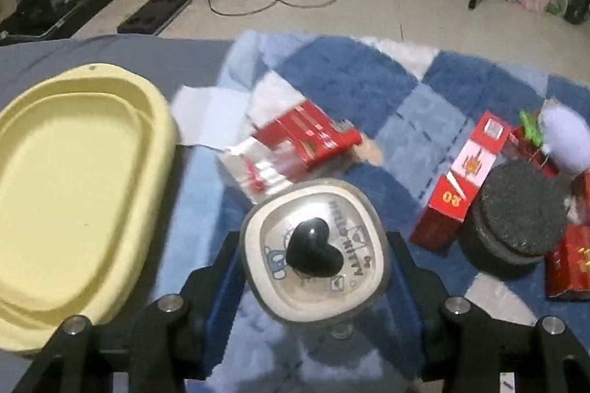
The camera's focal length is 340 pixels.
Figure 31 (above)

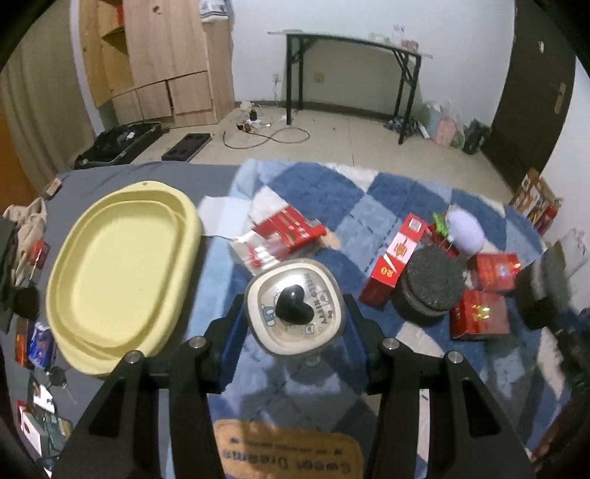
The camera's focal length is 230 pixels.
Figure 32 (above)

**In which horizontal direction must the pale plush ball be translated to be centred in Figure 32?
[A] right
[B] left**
[B] left

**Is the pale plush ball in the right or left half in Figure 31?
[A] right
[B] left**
[A] right

